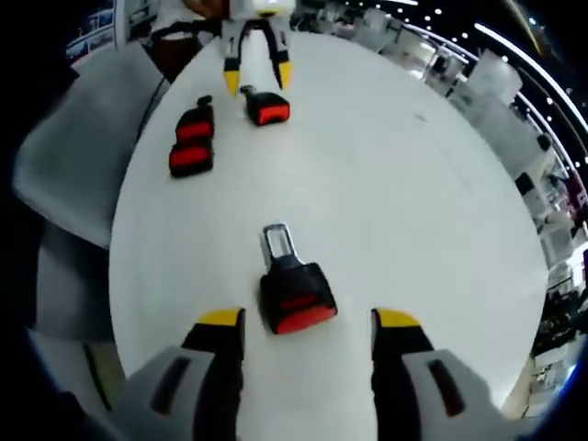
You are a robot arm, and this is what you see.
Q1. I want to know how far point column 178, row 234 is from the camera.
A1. 6.2 in

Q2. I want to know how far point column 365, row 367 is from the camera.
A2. 5.0 in

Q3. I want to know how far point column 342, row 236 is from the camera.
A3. 7.2 in

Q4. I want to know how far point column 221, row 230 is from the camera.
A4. 6.6 in

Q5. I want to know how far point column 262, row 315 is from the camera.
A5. 5.5 in

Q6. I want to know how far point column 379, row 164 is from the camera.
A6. 9.5 in

